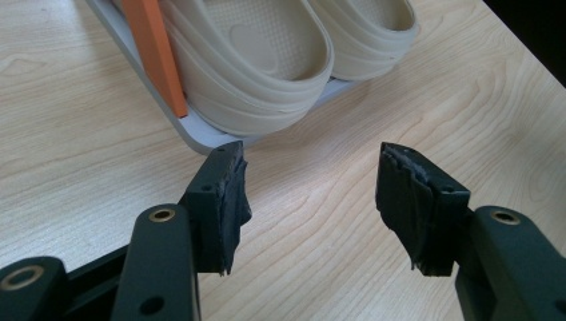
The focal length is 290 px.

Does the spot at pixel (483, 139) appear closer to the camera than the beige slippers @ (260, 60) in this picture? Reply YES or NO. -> NO
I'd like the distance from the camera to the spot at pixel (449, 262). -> 7.8 cm
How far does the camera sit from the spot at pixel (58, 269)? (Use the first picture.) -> 5.5 cm
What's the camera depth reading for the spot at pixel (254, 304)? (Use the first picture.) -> 15.6 cm
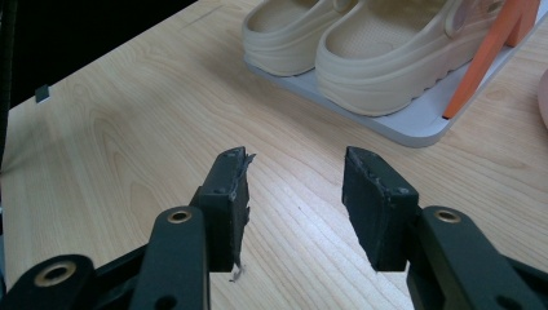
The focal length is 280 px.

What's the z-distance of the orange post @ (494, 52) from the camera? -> 20.1 cm
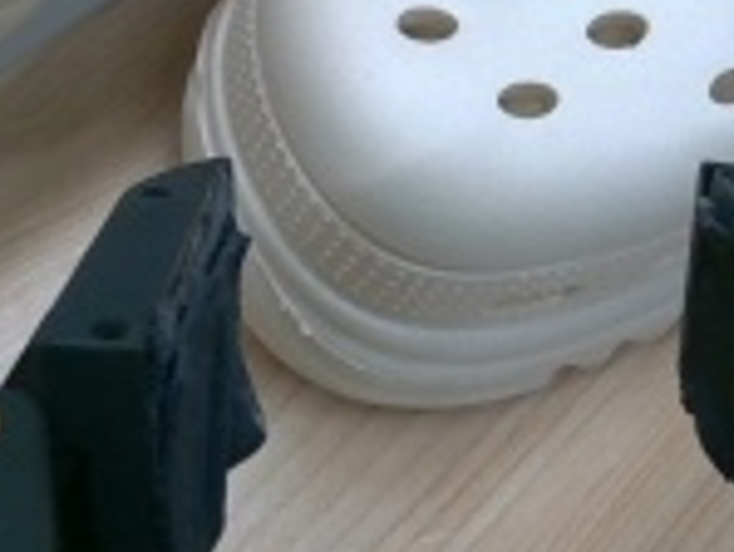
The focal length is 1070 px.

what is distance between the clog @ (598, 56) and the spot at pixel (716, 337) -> 7.8 cm
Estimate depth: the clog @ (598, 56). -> 16.5 cm
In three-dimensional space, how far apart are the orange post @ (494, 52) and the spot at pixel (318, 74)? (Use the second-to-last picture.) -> 12.7 cm
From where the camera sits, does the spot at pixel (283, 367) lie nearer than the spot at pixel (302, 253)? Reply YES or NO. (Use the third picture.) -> NO
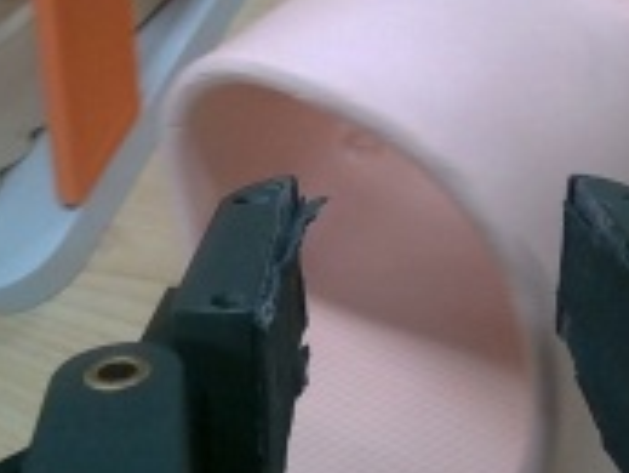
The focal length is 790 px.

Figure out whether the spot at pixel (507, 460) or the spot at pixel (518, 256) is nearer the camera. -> The spot at pixel (518, 256)
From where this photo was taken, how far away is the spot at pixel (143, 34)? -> 26.8 cm
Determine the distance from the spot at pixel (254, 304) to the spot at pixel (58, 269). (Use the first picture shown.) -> 11.9 cm
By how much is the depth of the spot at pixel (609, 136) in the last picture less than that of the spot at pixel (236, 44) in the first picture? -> 4.7 cm
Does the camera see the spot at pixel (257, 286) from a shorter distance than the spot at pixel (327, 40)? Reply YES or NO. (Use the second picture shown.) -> YES
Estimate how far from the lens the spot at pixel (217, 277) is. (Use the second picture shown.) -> 19.6 cm
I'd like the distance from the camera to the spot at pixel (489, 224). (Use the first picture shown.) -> 6.4 cm
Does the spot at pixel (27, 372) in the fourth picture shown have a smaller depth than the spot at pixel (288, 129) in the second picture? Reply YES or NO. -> YES
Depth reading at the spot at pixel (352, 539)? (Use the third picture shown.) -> 18.9 cm
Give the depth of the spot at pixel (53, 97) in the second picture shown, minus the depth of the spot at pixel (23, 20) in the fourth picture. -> 19.6 cm
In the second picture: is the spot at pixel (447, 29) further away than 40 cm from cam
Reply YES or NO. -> NO
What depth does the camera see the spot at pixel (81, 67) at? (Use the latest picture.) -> 21.6 cm
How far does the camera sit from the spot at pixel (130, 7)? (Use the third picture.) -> 22.9 cm
